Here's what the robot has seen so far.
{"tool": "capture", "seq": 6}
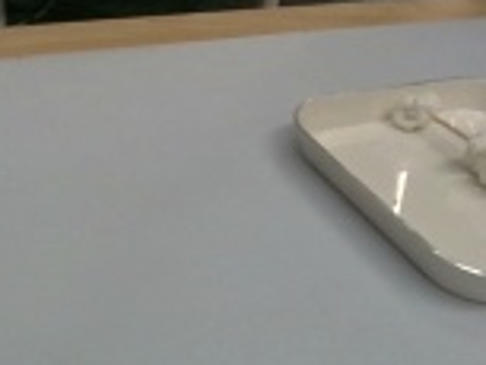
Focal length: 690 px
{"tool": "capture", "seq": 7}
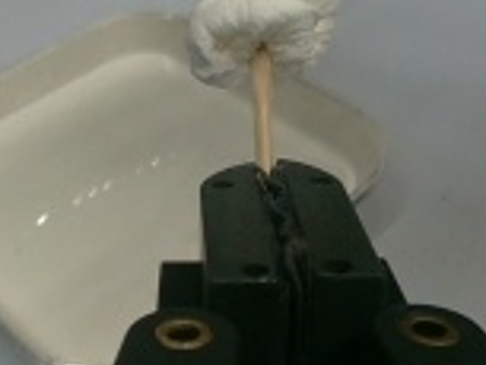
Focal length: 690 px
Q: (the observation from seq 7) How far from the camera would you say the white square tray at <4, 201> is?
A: Relative to the camera, the white square tray at <4, 201> sits at a depth of 25.7 cm.
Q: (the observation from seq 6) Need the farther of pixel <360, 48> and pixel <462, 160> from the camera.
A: Ranking pixel <360, 48> and pixel <462, 160> by depth, the farther comes out as pixel <360, 48>.
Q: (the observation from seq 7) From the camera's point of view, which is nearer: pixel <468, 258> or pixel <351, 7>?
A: Measured from the camera, the closer of pixel <468, 258> and pixel <351, 7> is pixel <468, 258>.
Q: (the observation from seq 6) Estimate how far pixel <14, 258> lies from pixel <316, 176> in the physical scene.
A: The 3D distance between pixel <316, 176> and pixel <14, 258> comes to 14.9 cm.
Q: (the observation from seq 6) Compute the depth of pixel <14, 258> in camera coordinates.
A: Along the camera's viewing axis, pixel <14, 258> is 26.4 cm out.
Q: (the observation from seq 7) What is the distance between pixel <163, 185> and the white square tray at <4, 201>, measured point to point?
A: The real-world distance between pixel <163, 185> and the white square tray at <4, 201> is approximately 6.1 cm.
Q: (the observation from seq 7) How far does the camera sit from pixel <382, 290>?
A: The image puts pixel <382, 290> at a depth of 7.9 cm.
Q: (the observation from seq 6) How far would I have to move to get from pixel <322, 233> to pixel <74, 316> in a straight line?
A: Pixel <322, 233> and pixel <74, 316> sit about 11.4 cm from each other.
